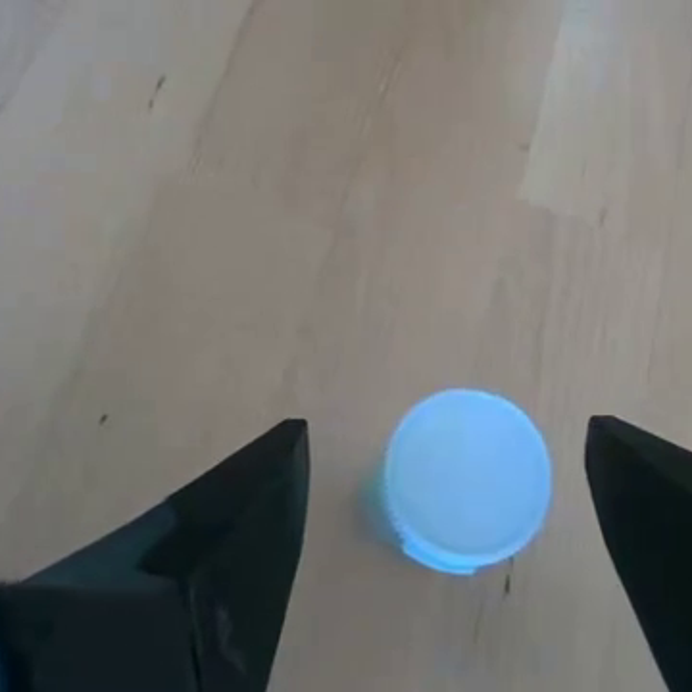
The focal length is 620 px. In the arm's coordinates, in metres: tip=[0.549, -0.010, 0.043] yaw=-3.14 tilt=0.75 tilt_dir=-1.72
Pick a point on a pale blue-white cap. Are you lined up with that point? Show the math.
Pale blue-white cap: pixel (466, 489)
Going straight down, the gripper lands at: (460, 445)
Error right in the picture ≈ -0.003 m
Error up in the picture ≈ -0.010 m
Picture right, in the arm's axes = (cos(yaw), sin(yaw)) = (cos(-3.14), sin(-3.14)) = (-1.000, -0.002)
Picture up, in the arm's axes = (-sin(yaw), cos(yaw)) = (0.002, -1.000)
Move = error right × picture right + error up × picture up = -0.003 × (-1.000, -0.002) + (-0.010) × (0.002, -1.000) = (0.003, 0.010) m
Goal = tip + move = (0.549, -0.010) + (0.003, 0.010) = (0.552, 0.000) m
Length of the move = √(0.003² + 0.010²) = 0.010 m
Lined up (within 0.02 m)? 0.010 < 0.02, so yes
